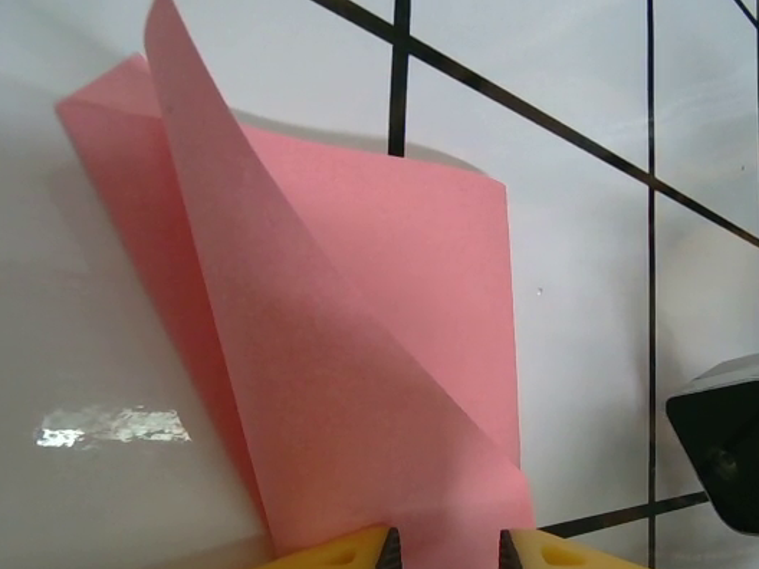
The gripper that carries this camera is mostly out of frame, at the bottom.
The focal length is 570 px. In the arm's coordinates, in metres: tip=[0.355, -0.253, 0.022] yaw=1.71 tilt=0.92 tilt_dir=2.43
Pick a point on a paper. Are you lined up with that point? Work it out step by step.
Paper: pixel (327, 285)
Where the gripper would land if lowered straight down: (415, 544)
Error right in the image ≈ -0.020 m
Error up in the image ≈ 0.043 m
Image right, in the arm's axes = (cos(yaw), sin(yaw)) = (cos(1.71), sin(1.71)) = (-0.139, 0.990)
Image up, in the arm's axes = (-sin(yaw), cos(yaw)) = (-0.990, -0.139)
Move = error right · image right + error up · image up = -0.020 · (-0.139, 0.990) + 0.043 · (-0.990, -0.139) = (-0.040, -0.026) m
Target = tip + move = (0.355, -0.253) + (-0.040, -0.026) = (0.315, -0.279) m
Length of the move = √((-0.040)² + (-0.026)²) = 0.048 m
Lined up (within 0.02 m)? 0.048 ≥ 0.02, so no
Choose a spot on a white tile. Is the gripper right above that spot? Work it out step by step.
White tile: pixel (705, 35)
Where the gripper would land if lowered straight down: (415, 544)
Error right in the image ≈ 0.142 m
Error up in the image ≈ 0.160 m
Image right, in the arm's axes = (cos(yaw), sin(yaw)) = (cos(1.71), sin(1.71)) = (-0.139, 0.990)
Image up, in the arm's axes = (-sin(yaw), cos(yaw)) = (-0.990, -0.139)
Move = error right · image right + error up · image up = 0.142 · (-0.139, 0.990) + 0.160 · (-0.990, -0.139) = (-0.178, 0.118) m
Target = tip + move = (0.355, -0.253) + (-0.178, 0.118) = (0.177, -0.135) m
Length of the move = √((-0.178)² + 0.118²) = 0.214 m
Lined up (within 0.02 m)? 0.214 ≥ 0.02, so no
